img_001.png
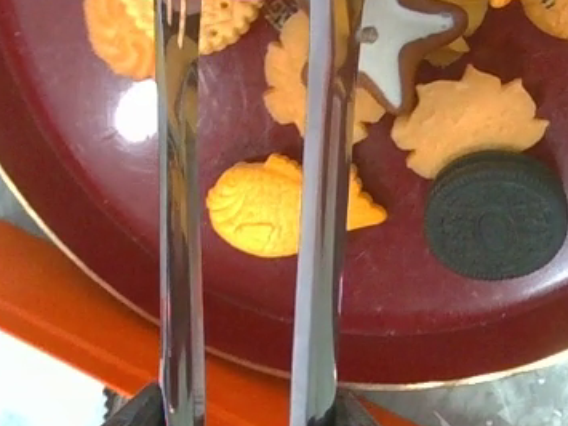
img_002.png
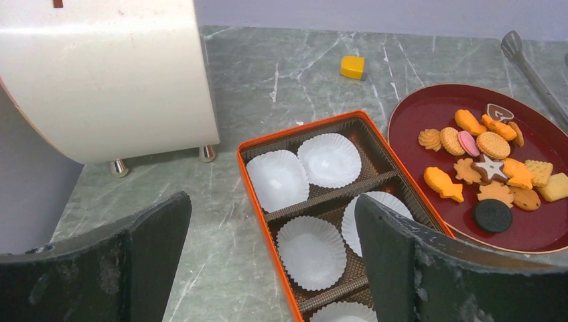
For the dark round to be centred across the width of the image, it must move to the left.
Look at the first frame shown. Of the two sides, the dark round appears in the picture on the right.
